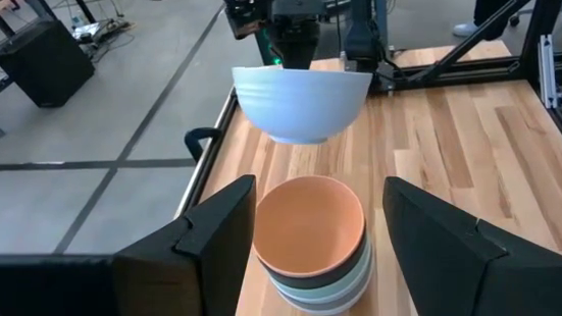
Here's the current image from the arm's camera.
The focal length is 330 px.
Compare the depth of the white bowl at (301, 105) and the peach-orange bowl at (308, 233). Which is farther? the peach-orange bowl
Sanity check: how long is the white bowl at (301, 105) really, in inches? roughly 4.5 in
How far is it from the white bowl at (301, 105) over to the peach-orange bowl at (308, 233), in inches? roughly 8.5 in
